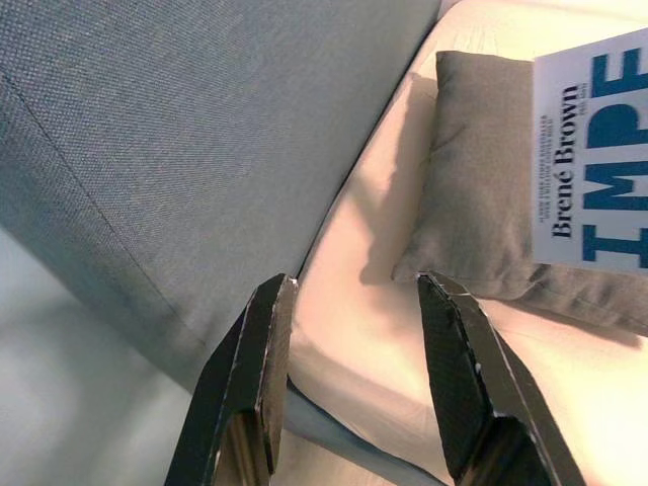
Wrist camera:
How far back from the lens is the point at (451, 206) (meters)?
0.408 m
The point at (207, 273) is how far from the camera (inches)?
10.7 in
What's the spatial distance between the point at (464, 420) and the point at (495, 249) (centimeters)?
34.7 cm
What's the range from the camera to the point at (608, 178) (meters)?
0.263 m
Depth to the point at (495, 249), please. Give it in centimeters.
39.4 cm
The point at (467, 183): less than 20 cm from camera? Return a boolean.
false
